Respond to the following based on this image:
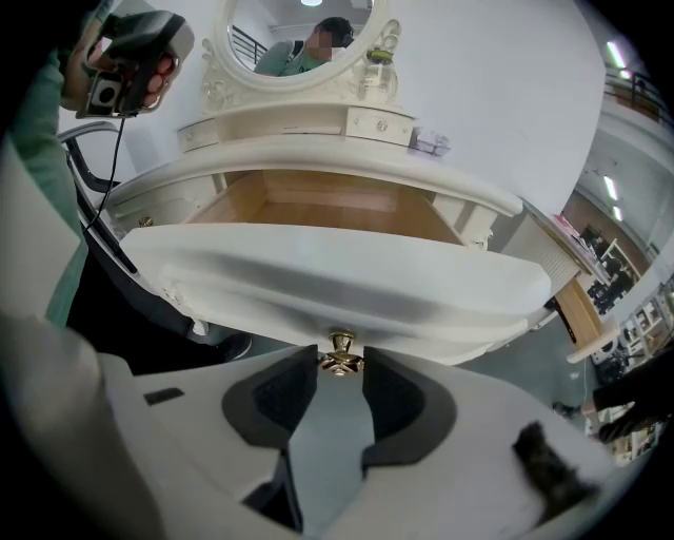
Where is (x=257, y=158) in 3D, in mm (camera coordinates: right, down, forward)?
(-97, -133, 152)

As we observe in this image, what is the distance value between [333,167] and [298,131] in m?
0.394

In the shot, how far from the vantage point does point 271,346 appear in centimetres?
64.8

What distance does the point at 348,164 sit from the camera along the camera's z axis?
0.152m

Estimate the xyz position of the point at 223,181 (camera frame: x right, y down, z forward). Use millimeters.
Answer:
(-188, -144, 204)

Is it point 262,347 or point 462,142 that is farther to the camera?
point 262,347

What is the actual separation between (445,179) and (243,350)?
0.871 metres

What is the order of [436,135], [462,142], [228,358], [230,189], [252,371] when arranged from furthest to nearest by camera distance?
[228,358]
[462,142]
[436,135]
[230,189]
[252,371]

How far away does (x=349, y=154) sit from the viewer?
0.478 ft

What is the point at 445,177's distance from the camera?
14.6 centimetres

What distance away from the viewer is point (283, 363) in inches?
3.08

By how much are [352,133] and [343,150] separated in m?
0.307

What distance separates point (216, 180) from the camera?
0.625ft

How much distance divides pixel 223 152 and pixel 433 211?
0.290 m

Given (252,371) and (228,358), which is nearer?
(252,371)

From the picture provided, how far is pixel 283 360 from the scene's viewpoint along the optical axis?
0.269ft

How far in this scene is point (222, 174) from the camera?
19.6cm

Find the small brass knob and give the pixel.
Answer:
[339, 352]
